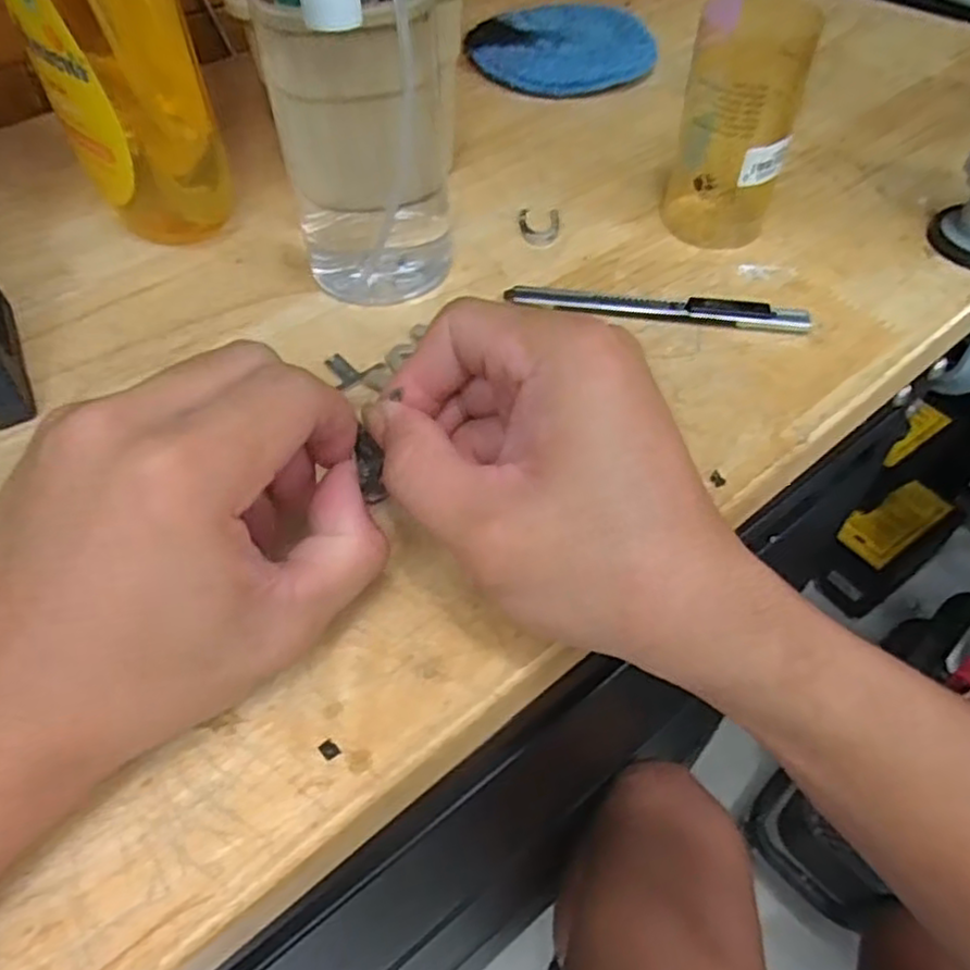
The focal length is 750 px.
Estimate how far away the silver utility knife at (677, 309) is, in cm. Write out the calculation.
Opposite edges: (503, 292), (813, 320)
Real size across the line of sight ≈ 14.0 cm
Apparent size = sqrt((813 - 503)^2 + (320 - 292)^2) = 311 px
Depth = focal length * real size / apparent size = 750 * 14.0 / 311 = 33.8 cm
